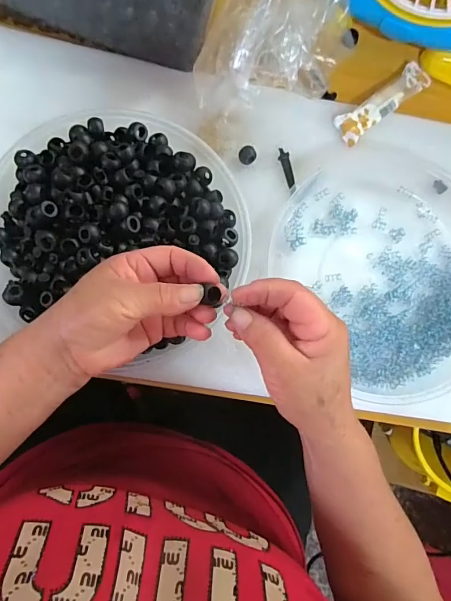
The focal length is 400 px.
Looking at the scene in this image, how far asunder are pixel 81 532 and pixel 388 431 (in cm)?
55.1

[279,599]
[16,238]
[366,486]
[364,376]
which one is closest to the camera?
[279,599]

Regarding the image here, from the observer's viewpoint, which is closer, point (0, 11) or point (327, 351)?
point (327, 351)

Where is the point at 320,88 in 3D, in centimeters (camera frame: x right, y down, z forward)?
(9.5, -21.2, 41.4)

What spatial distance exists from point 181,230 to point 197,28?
19.3cm

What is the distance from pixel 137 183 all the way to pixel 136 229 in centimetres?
4.3

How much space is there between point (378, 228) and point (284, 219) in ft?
0.33

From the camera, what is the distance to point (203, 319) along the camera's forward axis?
27.9 centimetres

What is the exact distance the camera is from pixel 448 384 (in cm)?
40.8

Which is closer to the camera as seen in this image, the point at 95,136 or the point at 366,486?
the point at 366,486

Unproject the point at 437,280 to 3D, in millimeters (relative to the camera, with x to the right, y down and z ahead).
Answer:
(216, -20, 418)

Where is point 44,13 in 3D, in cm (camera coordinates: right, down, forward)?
(-17.5, -27.8, 39.6)

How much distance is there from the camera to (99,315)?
249mm

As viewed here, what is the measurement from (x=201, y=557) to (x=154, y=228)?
246 millimetres

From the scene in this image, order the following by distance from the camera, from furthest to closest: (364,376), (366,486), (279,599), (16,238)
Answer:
(364,376), (16,238), (366,486), (279,599)

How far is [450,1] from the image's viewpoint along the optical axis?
0.40 meters

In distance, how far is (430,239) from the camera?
0.43 m

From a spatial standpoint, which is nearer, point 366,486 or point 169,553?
point 169,553

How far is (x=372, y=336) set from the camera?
39.9 centimetres

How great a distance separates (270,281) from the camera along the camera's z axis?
0.839 feet

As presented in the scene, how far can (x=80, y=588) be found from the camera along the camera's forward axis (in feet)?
0.67

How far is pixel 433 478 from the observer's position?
57.5 centimetres

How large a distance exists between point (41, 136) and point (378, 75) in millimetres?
378
